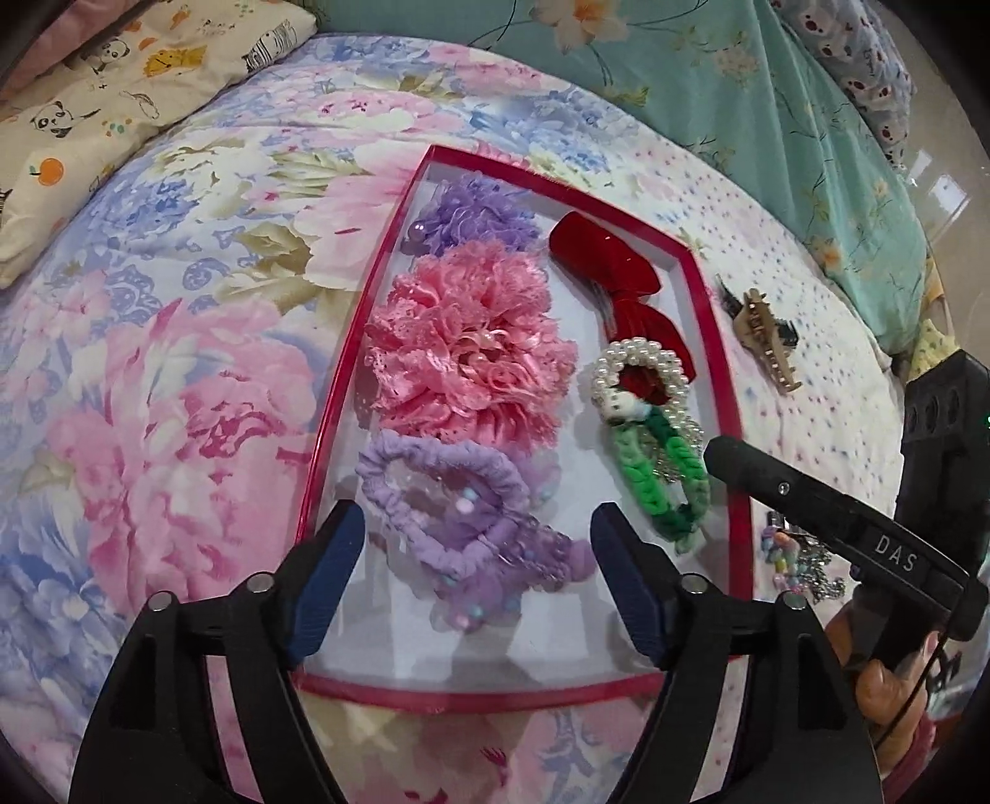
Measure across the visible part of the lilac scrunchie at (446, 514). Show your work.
Actual size ≈ 4.5 cm
Edges: (410, 553), (523, 478)
Size in the image = √((523 − 410)² + (553 − 478)²) = 136 px
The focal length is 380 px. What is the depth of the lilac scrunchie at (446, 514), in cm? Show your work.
Depth = focal length × actual size ÷ size in the image = 380 × 4.5 ÷ 136 = 12.6 cm
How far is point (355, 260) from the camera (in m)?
0.183
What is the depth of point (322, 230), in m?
0.184
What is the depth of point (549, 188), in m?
0.227
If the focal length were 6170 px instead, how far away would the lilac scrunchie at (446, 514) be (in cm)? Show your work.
Depth = focal length × actual size ÷ size in the image = 6170 × 4.5 ÷ 136 = 204.2 cm
